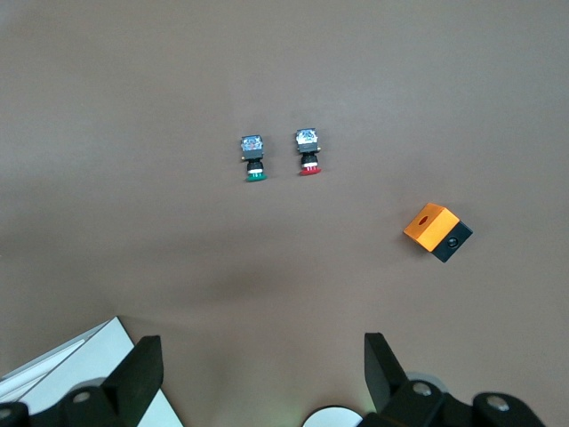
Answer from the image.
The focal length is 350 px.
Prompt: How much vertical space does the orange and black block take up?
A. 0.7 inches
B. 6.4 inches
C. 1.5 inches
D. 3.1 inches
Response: D. 3.1 inches

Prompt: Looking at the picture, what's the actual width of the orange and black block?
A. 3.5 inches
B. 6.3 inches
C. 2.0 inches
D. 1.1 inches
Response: A. 3.5 inches

